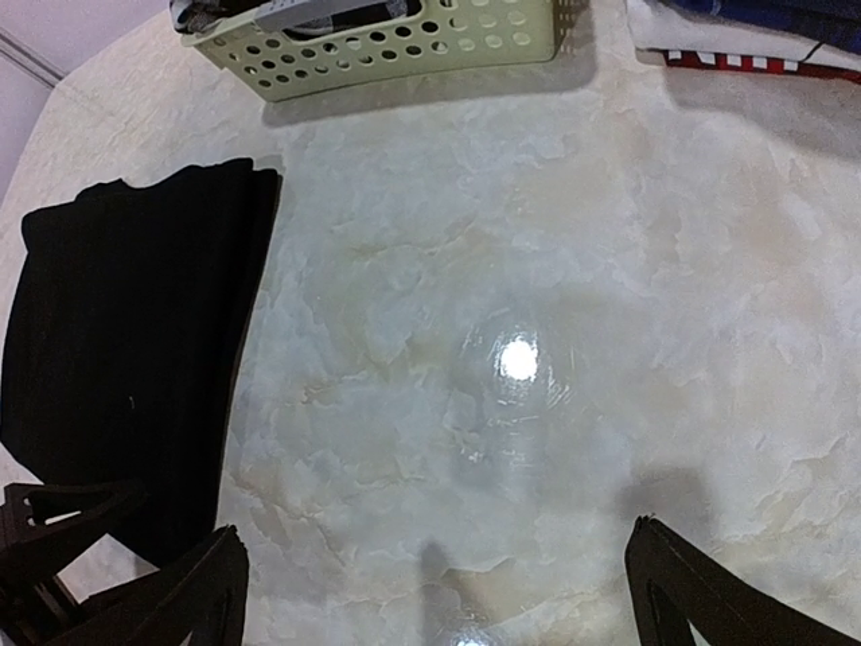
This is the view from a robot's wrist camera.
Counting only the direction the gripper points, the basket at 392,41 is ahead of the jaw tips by 19.1 centimetres.
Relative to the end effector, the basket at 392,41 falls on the left.
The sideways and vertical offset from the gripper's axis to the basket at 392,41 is 2.2 centimetres left and 13.3 centimetres up.
